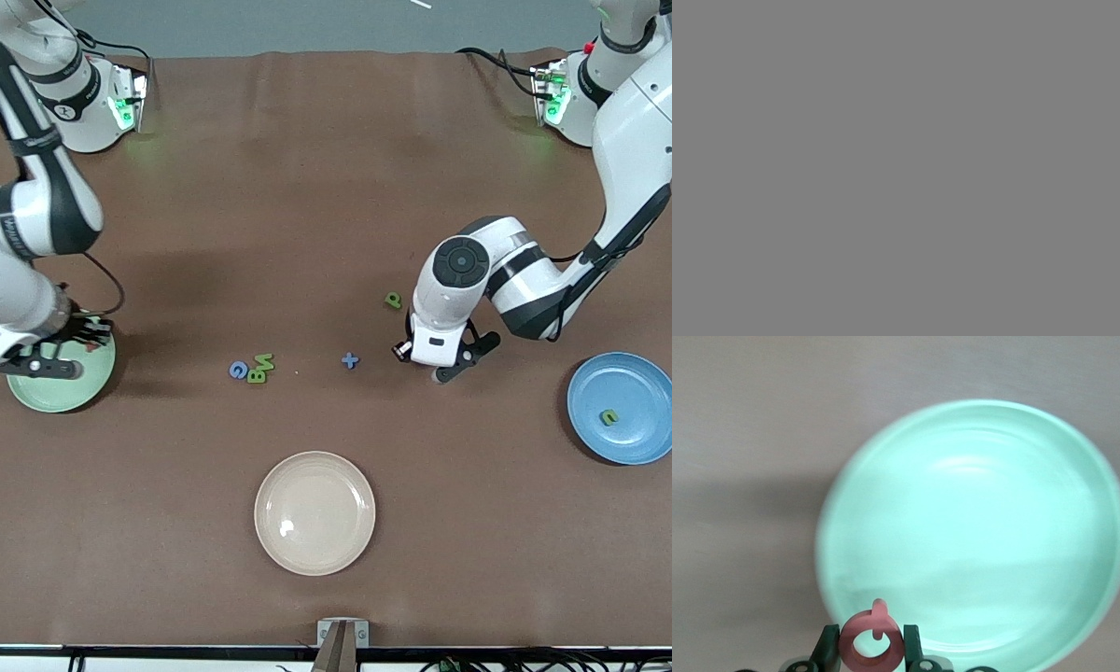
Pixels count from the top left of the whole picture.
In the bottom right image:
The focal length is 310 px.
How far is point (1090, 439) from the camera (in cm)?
20.8
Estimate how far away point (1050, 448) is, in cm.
20.0
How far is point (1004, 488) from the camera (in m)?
0.212
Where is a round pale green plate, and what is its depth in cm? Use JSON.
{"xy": [977, 535], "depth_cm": 21.9}
